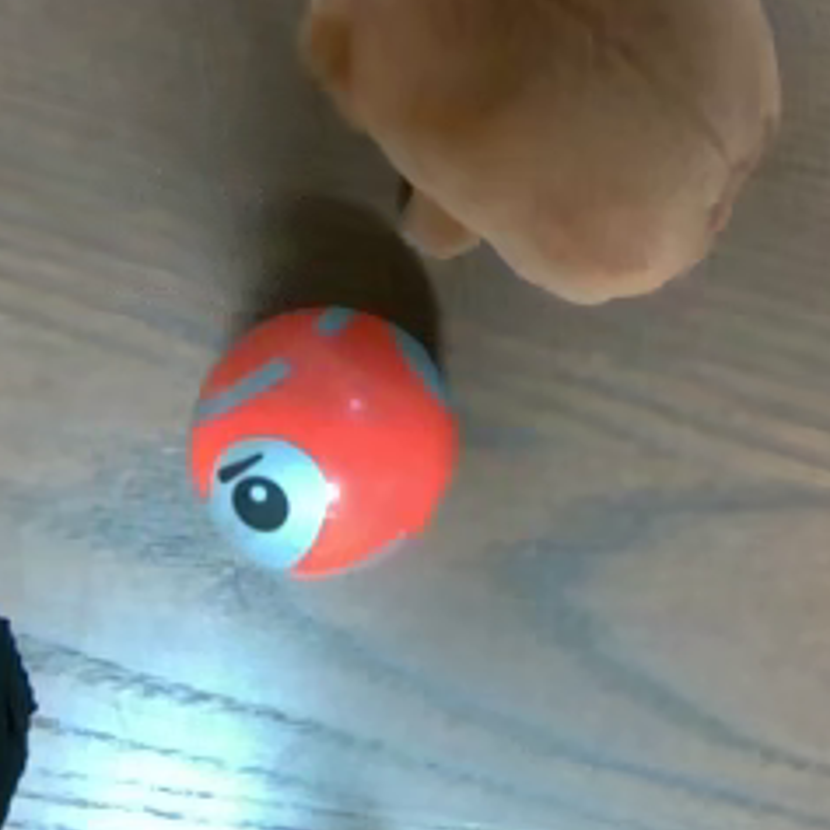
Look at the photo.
the brown plush toy at pixel [541, 47] camera depth: 22.3 cm
the orange ball at pixel [320, 446] measured width: 5.5 cm
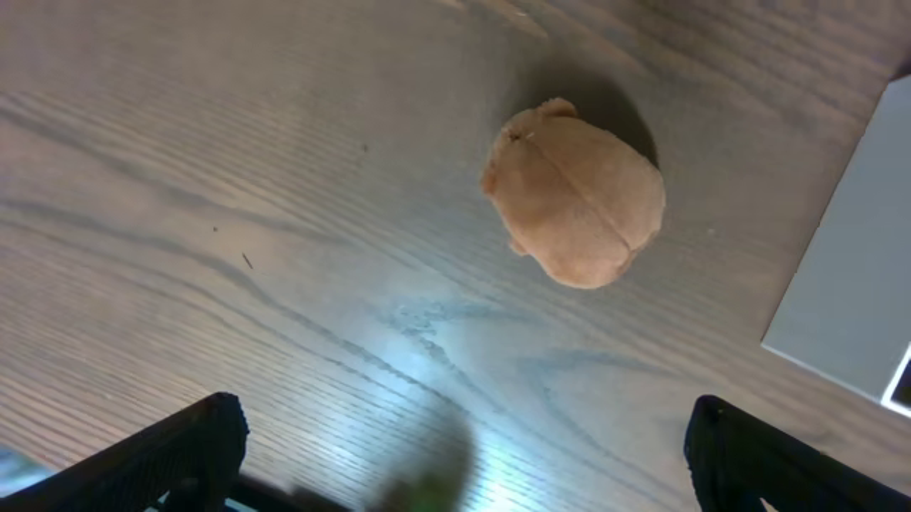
the brown plush toy at pixel [574, 189] camera depth: 24.1 cm
the brown plush toy at pixel [574, 189] measured width: 10.3 cm
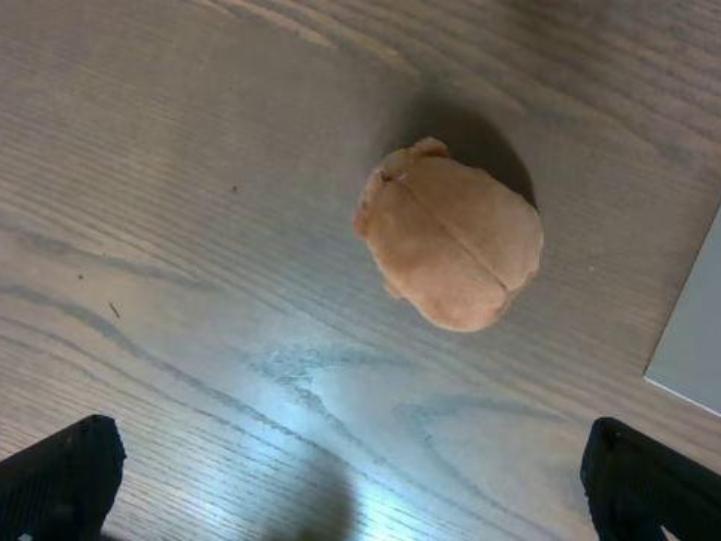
the brown plush toy at pixel [449, 227] camera depth: 24.8 cm
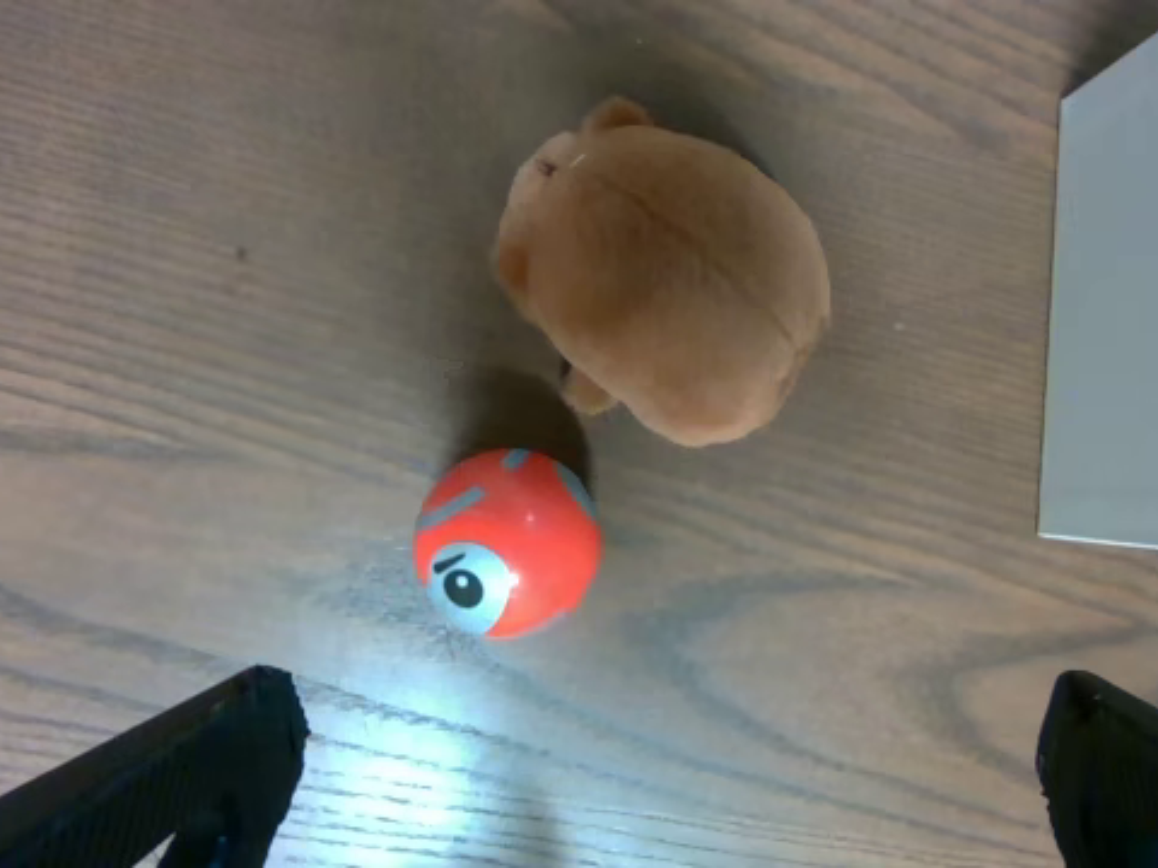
the eye at pixel [469, 570] camera depth: 22.3 cm
